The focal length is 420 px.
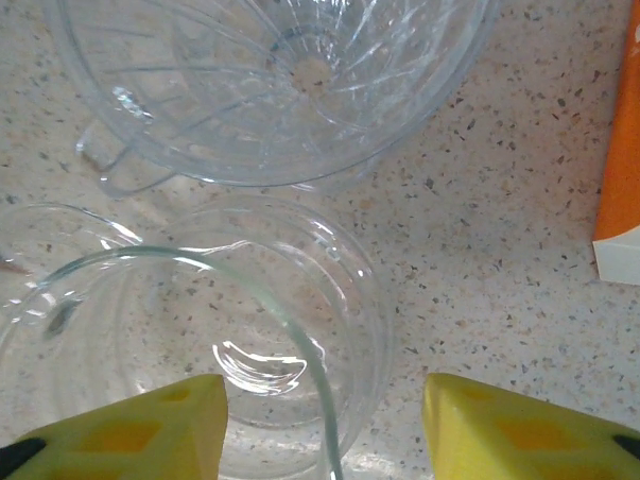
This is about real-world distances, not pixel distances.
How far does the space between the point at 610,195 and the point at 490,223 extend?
0.041m

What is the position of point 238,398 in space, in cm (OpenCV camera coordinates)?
(-3.6, 6.9, 18.0)

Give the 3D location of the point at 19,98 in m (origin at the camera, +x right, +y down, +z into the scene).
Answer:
(-0.138, -0.065, 0.188)

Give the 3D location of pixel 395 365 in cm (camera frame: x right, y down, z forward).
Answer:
(3.1, 5.2, 17.2)

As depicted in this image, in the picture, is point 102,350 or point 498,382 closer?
point 498,382

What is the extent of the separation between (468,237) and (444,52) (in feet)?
0.244

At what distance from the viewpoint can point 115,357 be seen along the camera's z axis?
0.612 feet

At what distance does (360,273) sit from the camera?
0.565ft

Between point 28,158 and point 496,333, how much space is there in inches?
8.65

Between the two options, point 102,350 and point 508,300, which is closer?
point 508,300

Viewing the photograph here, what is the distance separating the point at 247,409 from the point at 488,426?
0.444ft

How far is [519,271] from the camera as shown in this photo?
0.165 metres

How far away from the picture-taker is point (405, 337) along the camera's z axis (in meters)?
0.171

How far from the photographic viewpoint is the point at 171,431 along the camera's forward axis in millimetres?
66

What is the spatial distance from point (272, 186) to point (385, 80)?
6.3 centimetres

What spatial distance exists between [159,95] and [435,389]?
164 millimetres

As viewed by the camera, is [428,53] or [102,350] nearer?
[428,53]

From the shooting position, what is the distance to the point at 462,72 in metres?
0.165

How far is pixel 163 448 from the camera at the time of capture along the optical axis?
0.202 feet

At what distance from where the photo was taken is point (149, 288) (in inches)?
7.23

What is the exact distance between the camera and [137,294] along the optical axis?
0.184 meters
